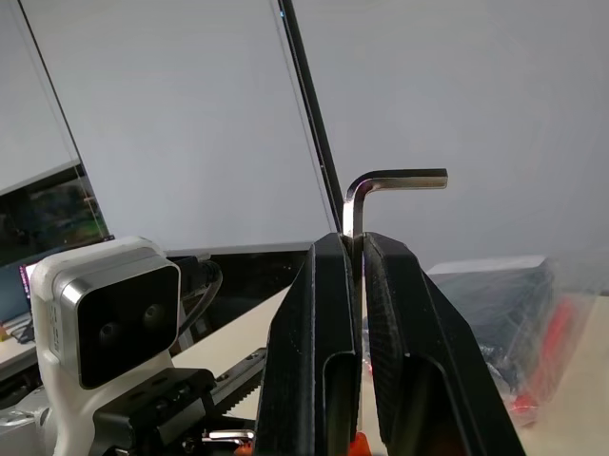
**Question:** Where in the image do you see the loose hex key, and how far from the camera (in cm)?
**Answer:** (395,180), 10.2 cm

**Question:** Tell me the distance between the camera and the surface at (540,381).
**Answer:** 34.4 cm

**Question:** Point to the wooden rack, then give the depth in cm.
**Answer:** This image doesn't seem to have a wooden rack in it.

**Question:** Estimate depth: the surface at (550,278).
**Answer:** 46.4 cm

